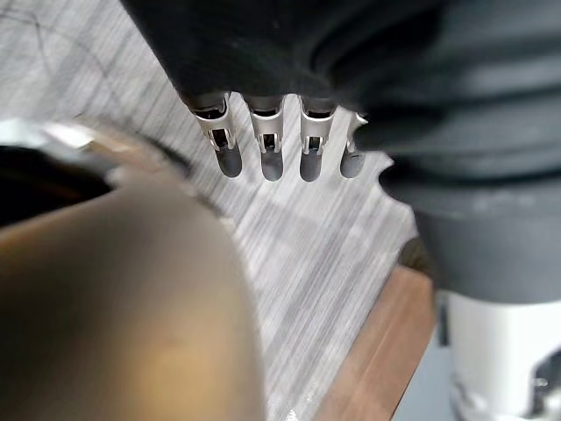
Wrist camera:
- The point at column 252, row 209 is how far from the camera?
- 22.7 in
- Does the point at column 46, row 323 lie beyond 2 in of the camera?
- yes
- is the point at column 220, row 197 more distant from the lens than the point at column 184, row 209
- yes
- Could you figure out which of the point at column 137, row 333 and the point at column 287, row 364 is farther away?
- the point at column 287, row 364
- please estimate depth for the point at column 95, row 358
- 3.3 in
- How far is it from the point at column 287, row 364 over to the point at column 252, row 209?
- 14.9 in
